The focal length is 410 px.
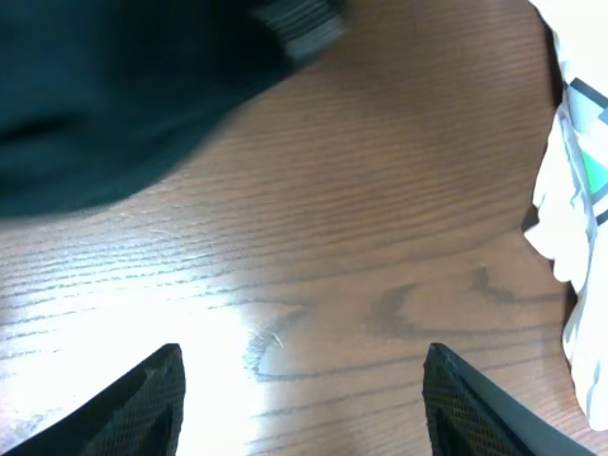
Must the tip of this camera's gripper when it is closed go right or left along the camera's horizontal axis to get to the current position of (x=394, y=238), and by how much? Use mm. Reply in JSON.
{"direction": "right", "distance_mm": 60}

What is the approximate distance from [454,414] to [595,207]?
25.5 centimetres

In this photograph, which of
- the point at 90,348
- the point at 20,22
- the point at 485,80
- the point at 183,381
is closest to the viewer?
the point at 183,381

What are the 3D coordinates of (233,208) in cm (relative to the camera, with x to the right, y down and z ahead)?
(-4.1, -1.1, 24.0)

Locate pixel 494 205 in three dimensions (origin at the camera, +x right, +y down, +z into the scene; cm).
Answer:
(13.2, -1.5, 28.5)

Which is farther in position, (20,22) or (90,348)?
(90,348)

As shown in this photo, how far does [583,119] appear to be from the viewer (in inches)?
9.97

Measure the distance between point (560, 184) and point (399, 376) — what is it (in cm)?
17.7

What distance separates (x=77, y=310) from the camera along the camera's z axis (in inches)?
8.96

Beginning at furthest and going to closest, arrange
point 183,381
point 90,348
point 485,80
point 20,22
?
point 485,80 > point 90,348 > point 20,22 > point 183,381

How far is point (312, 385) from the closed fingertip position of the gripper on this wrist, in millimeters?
193

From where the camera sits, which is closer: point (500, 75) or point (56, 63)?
point (56, 63)

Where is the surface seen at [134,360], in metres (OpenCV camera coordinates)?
(-0.100, 0.078, 0.241)

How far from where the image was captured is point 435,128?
10.34 inches

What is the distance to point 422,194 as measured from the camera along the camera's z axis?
0.269m

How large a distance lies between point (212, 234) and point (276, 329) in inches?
2.90

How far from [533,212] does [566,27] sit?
121 mm

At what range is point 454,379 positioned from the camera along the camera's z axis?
3.06 inches

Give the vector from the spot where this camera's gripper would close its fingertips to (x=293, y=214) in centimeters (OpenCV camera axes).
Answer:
(-0.6, -4.2, 15.4)

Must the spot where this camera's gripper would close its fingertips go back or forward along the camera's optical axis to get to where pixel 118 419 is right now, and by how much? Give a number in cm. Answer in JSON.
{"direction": "back", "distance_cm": 3.2}

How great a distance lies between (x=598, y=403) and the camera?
32.7 cm

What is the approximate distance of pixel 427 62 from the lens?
25.3 cm

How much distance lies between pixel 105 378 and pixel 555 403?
1.118 feet

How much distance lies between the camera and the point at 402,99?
25.3 centimetres

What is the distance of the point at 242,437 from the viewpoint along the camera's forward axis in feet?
0.880

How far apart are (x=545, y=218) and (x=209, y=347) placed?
246 millimetres
